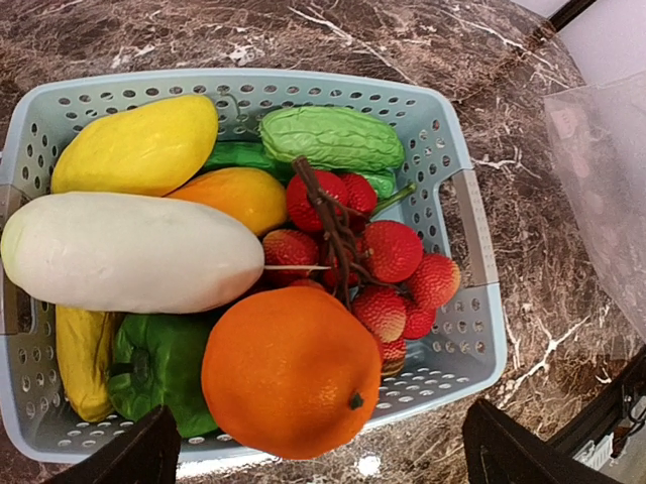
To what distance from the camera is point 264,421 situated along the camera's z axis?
10.7 centimetres

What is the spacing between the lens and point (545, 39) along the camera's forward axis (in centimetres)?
50.2

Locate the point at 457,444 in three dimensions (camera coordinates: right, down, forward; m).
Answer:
(0.130, 0.183, 0.260)

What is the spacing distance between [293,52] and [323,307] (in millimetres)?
273

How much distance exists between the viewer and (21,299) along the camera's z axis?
0.138m

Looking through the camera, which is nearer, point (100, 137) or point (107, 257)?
point (107, 257)

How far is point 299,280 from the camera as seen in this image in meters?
0.192

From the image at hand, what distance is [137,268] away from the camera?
129 millimetres

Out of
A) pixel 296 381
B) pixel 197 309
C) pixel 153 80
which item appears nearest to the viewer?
pixel 296 381

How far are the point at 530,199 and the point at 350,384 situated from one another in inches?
14.05

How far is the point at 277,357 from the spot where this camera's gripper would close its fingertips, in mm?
29

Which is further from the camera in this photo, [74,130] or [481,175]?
[481,175]

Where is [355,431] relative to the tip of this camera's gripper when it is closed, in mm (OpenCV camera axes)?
(14, 20, 30)

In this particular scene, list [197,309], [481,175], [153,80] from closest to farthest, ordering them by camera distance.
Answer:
[197,309] → [153,80] → [481,175]

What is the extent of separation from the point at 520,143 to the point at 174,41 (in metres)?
0.412

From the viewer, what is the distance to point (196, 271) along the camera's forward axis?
13.9 centimetres

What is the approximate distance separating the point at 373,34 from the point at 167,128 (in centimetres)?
28.4

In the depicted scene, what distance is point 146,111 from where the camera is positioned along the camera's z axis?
0.563 feet

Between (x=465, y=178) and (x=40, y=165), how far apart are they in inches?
11.00

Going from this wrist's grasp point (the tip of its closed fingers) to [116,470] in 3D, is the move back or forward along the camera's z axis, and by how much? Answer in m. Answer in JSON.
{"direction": "back", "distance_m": 0.035}

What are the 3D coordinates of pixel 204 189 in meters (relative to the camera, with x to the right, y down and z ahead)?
(-0.065, -0.032, 0.198)

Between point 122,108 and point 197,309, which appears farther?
point 122,108

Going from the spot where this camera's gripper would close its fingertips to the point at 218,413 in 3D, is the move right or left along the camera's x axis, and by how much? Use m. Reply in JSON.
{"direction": "left", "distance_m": 0.038}

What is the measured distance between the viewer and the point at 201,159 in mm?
191

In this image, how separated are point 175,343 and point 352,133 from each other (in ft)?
0.522

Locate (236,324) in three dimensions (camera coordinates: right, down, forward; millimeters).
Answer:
(-29, 30, 123)

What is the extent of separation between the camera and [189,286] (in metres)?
0.138
